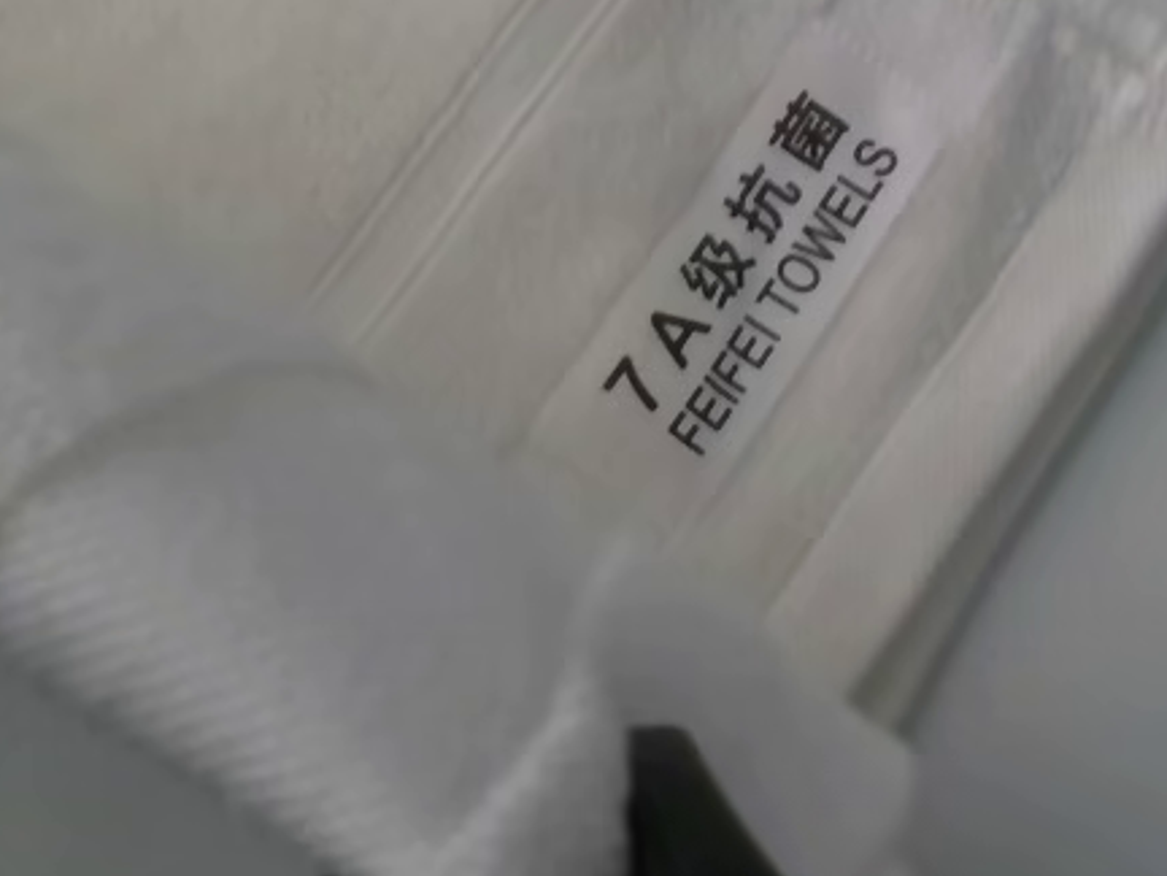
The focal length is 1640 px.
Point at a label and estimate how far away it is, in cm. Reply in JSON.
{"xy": [684, 371], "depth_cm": 27.0}
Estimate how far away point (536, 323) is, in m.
0.270
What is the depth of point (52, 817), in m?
0.262
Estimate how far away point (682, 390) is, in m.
0.270
